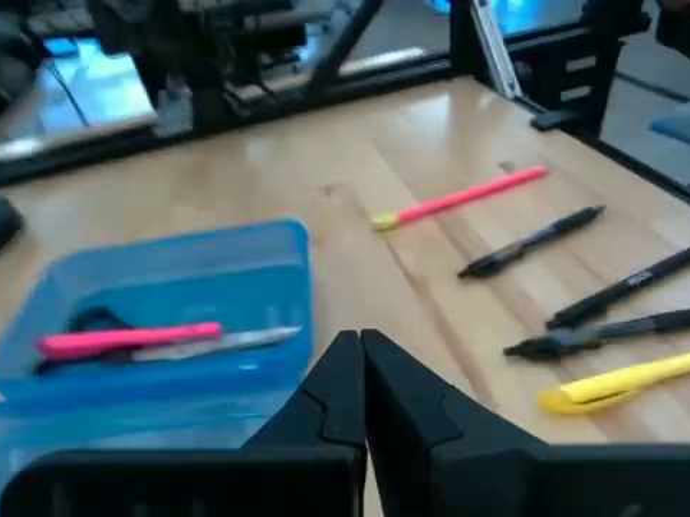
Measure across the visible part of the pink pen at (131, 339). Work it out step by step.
Actual size ≈ 13.7 cm
Opposite edges: (38, 349), (221, 331)
Size in the image = sqrt((221 - 38)^2 + (349 - 331)^2) = 184 px
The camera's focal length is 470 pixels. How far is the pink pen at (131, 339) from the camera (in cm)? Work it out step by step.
Distance = focal length * actual size / size in the image = 470 * 13.7 / 184 = 35.0 cm
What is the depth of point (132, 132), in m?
0.695
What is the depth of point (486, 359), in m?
0.293
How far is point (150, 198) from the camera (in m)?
0.554
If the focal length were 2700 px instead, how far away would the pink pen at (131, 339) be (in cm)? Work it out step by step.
Distance = focal length * actual size / size in the image = 2700 * 13.7 / 184 = 201.0 cm
